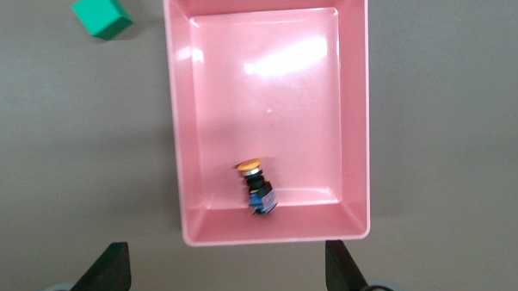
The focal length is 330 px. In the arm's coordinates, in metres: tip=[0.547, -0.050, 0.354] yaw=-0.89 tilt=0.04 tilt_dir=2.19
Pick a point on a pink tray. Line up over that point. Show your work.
Pink tray: at (269, 58)
Going straight down, the gripper lands at: (250, 138)
Gap right in the picture: about 0.031 m
Gap up in the picture: about 0.120 m
Picture right, in the arm's axes = (cos(yaw), sin(yaw)) = (cos(-0.89), sin(-0.89)) = (0.629, -0.777)
Picture up, in the arm's axes = (-sin(yaw), cos(yaw)) = (0.777, 0.629)
Move = gap right * picture right + gap up * picture up = 0.031 * (0.629, -0.777) + 0.120 * (0.777, 0.629) = (0.113, 0.051) m
Goal = tip + move = (0.547, -0.050) + (0.113, 0.051) = (0.660, 0.001) m
Distance to move = sqrt(0.113^2 + 0.051^2) = 0.124 m
Already lined up (within 0.02 m)? 0.124 >= 0.02, so no
